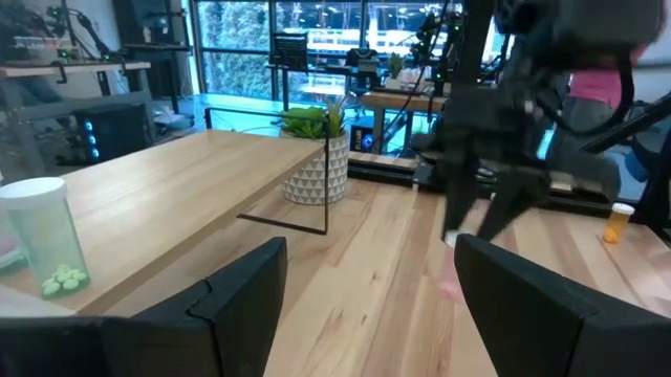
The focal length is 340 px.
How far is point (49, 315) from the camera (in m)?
0.17
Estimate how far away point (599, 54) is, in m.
0.23
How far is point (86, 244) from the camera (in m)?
0.23
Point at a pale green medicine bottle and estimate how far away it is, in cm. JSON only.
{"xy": [34, 198], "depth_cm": 16.4}
